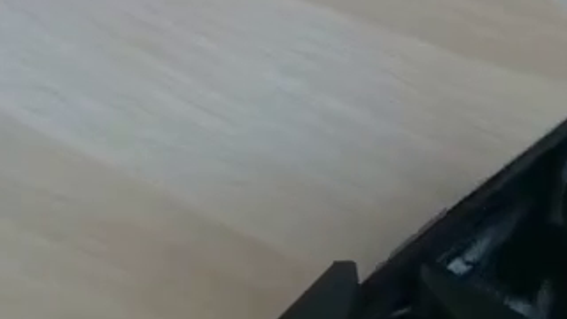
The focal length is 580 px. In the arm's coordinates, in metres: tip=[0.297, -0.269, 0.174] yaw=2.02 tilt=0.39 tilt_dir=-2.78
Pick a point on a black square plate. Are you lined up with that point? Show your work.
Black square plate: at (528, 236)
Where the gripper would land: (386, 281)
Gap right in the image: about 0.029 m
Gap up in the image: about 0.009 m
Image right, in the arm's axes = (cos(yaw), sin(yaw)) = (cos(2.02), sin(2.02)) = (-0.434, 0.901)
Image up, in the arm's axes = (-sin(yaw), cos(yaw)) = (-0.901, -0.434)
Move = gap right * image right + gap up * image up = 0.029 * (-0.434, 0.901) + 0.009 * (-0.901, -0.434) = (-0.021, 0.022) m
Target = tip + move = (0.297, -0.269) + (-0.021, 0.022) = (0.276, -0.247) m
Length of the move = sqrt((-0.021)^2 + 0.022^2) = 0.030 m
Lined up (within 0.02 m)? 0.030 >= 0.02, so no
